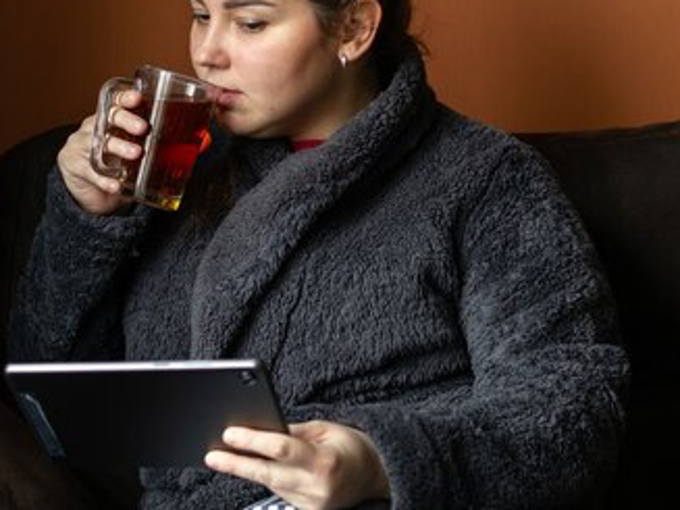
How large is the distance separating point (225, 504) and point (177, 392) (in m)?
0.36

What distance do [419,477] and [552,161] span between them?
2.26 ft

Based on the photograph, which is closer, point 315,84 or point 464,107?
point 315,84

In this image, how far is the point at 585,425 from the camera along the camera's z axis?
161 centimetres

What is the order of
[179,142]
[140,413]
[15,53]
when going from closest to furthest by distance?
1. [140,413]
2. [179,142]
3. [15,53]

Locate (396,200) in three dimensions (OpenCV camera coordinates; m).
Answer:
(0.05, -0.05, 1.76)

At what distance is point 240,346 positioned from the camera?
173 centimetres

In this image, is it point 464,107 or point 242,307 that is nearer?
point 242,307

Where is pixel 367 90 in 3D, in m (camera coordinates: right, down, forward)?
(0.03, -0.17, 1.87)

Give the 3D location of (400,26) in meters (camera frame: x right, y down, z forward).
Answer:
(0.06, -0.24, 1.88)

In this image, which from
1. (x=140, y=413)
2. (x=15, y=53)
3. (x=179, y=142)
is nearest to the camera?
(x=140, y=413)

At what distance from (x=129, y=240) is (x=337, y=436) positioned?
17.2 inches

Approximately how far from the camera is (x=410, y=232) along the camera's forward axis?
1737mm

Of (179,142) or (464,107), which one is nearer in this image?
(179,142)

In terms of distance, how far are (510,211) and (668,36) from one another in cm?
76

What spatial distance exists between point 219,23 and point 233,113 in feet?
0.29

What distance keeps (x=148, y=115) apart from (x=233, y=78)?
0.48 ft

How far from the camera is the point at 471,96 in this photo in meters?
2.40

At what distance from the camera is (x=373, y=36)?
6.01ft

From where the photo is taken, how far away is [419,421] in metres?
1.48

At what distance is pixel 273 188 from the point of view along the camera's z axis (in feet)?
5.77

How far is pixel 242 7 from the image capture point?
1757mm

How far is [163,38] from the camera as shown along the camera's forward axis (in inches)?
90.4
